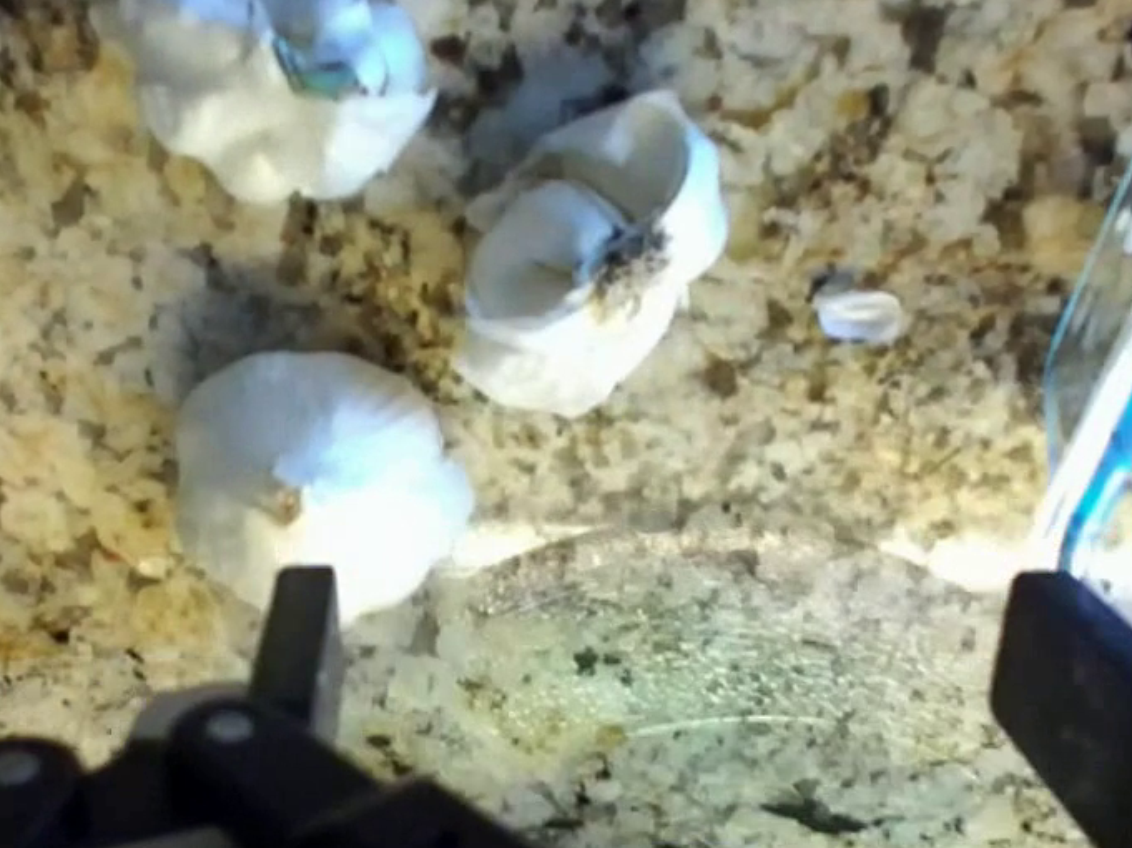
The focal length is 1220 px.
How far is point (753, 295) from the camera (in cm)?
25.2
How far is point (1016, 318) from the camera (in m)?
0.251
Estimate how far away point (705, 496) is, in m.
0.275
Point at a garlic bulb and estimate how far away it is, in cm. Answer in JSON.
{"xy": [286, 93], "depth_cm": 21.3}
